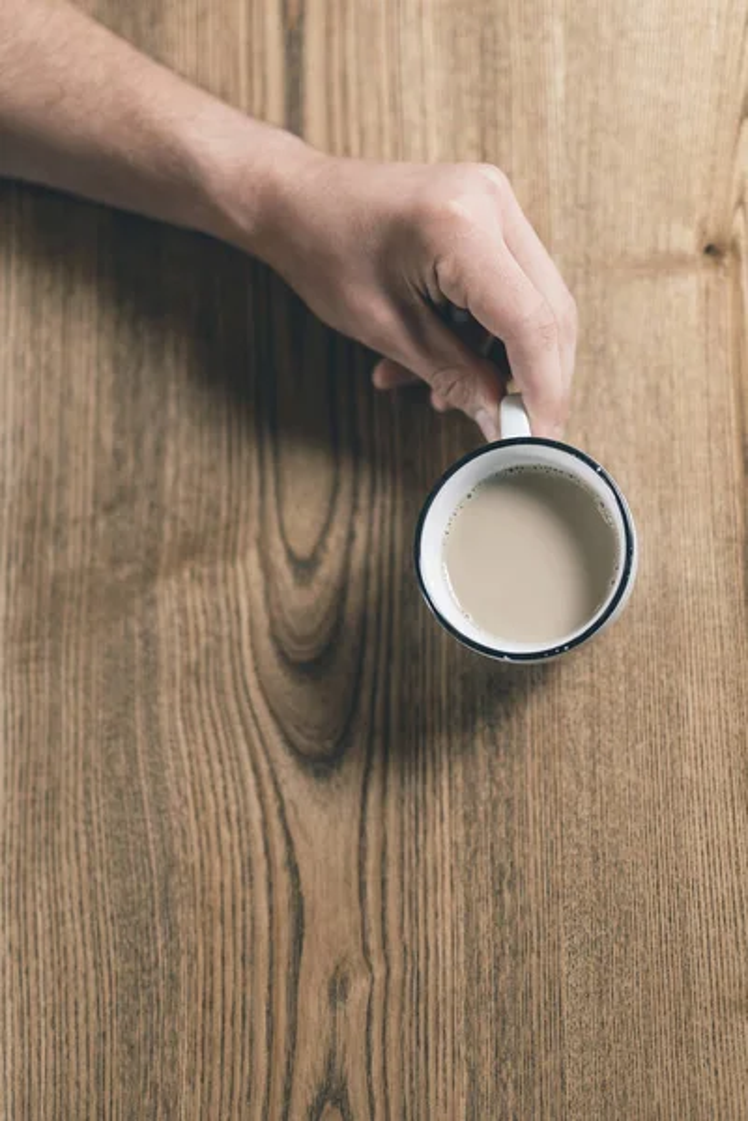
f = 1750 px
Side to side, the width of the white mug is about 85 millimetres.
